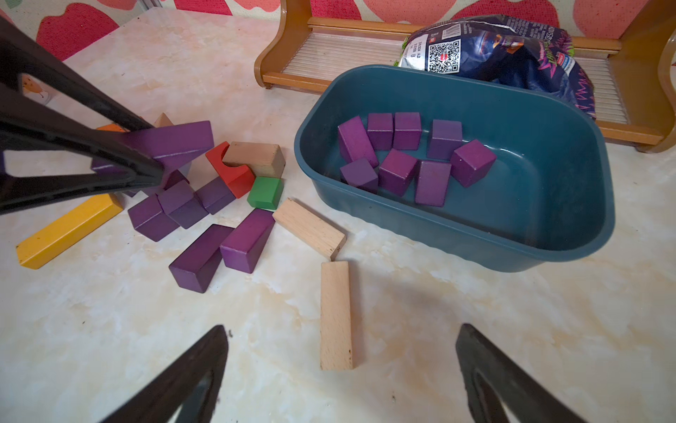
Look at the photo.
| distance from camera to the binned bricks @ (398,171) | 23cm |
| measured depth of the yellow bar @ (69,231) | 25cm |
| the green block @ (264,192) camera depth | 26cm |
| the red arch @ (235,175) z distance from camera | 26cm |
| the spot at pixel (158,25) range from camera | 54cm |
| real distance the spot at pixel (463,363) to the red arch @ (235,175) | 25cm |
